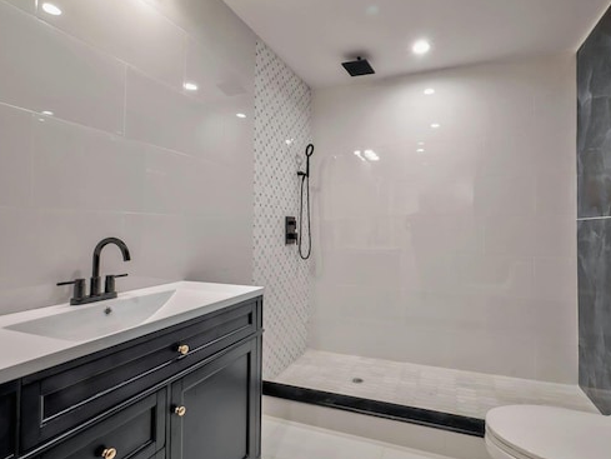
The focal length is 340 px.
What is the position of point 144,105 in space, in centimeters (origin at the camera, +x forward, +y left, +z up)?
(150, 68, 53)

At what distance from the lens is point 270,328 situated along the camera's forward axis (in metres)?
2.37

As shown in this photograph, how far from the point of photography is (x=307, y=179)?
2923mm

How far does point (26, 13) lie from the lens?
3.69ft

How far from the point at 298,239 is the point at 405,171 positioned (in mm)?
1033

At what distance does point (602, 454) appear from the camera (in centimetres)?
110

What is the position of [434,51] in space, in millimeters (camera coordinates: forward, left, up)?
(2247, -906, 1242)

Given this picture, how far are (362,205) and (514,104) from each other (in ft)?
4.39

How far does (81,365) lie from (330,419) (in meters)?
1.65

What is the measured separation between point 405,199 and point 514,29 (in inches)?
51.2

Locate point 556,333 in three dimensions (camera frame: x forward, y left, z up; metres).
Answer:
(2.17, -1.73, -0.71)

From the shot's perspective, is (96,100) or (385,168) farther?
(385,168)

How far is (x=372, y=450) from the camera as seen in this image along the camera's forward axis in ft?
6.16

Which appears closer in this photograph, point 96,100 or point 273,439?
point 96,100

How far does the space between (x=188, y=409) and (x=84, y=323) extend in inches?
17.5

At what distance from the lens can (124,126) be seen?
1423 millimetres

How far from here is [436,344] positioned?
2.52 m

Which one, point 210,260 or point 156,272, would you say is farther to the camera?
point 210,260

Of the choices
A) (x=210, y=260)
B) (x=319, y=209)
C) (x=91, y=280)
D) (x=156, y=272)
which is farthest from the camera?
(x=319, y=209)

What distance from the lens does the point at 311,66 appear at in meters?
2.57

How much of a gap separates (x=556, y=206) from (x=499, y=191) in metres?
0.38

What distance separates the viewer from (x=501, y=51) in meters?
2.19

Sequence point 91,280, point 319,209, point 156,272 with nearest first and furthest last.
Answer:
point 91,280
point 156,272
point 319,209
